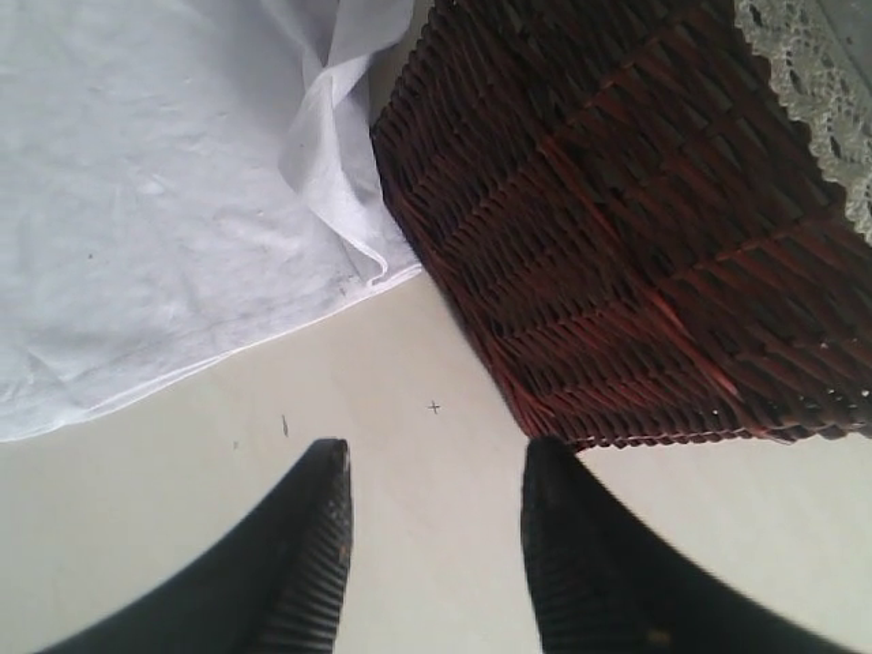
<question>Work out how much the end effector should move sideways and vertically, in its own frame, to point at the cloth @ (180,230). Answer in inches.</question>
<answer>6.4 in to the left and 1.5 in down</answer>
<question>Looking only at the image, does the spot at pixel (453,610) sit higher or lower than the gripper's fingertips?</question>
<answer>lower</answer>
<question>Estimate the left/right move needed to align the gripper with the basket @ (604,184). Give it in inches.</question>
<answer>3.1 in to the right</answer>
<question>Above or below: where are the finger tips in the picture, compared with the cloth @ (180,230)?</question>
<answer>below</answer>
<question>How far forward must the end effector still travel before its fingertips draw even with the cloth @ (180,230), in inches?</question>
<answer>approximately 13.0 in</answer>
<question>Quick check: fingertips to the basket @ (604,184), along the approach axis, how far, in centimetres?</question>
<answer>approximately 20.5 cm</answer>
